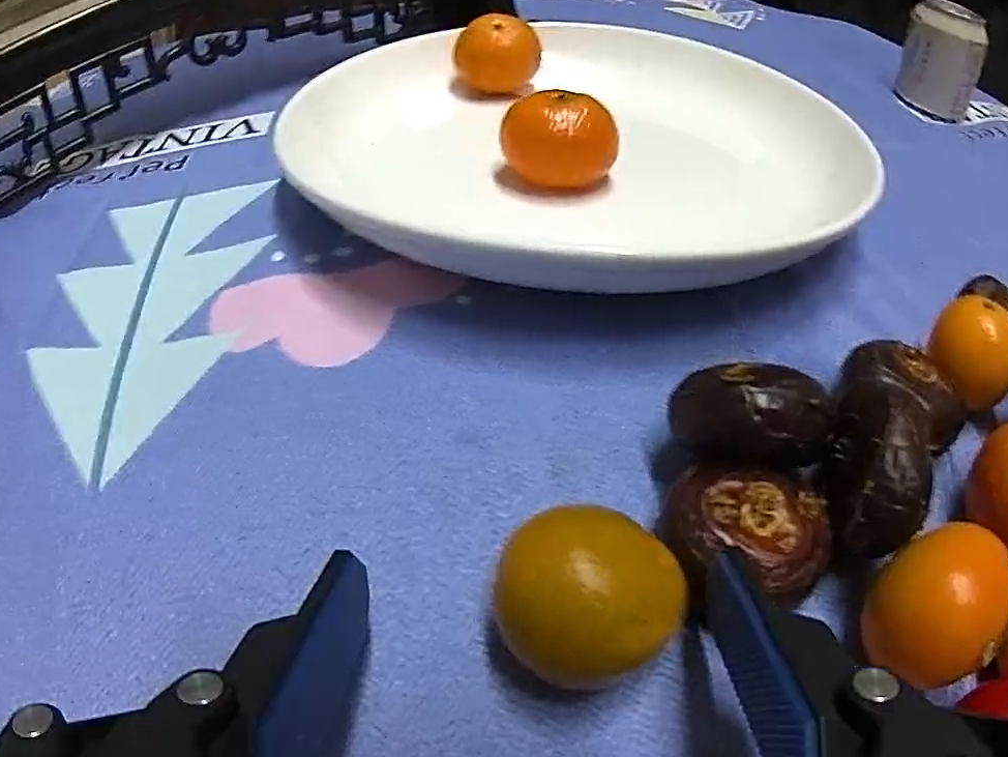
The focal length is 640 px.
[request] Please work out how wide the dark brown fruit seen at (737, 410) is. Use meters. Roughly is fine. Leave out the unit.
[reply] 0.02
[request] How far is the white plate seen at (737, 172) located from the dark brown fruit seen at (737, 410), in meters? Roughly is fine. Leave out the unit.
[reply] 0.17
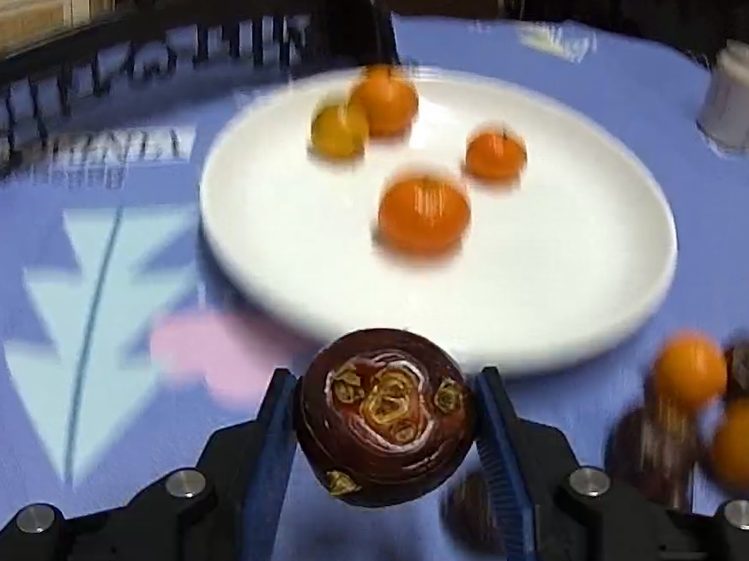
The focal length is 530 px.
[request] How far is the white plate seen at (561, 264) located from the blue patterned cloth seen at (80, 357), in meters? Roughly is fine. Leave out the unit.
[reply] 0.24
